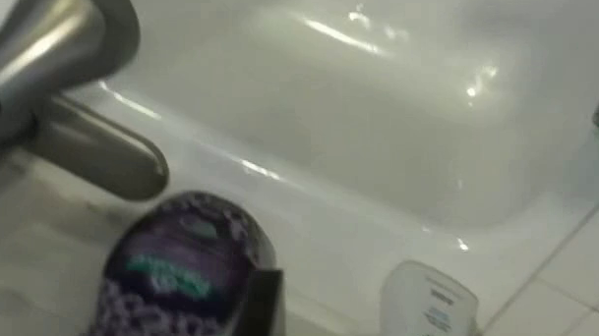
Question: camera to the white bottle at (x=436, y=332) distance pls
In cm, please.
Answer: About 50.0 centimetres.

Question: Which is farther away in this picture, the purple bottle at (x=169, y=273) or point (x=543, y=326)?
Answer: It would be point (x=543, y=326).

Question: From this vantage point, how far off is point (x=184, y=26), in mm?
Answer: Approximately 631 millimetres.

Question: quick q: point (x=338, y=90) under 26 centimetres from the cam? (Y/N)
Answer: N

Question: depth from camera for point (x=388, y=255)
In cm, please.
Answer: 56.1 centimetres.

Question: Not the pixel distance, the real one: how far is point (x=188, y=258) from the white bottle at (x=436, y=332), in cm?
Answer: Estimated: 18.1 centimetres.

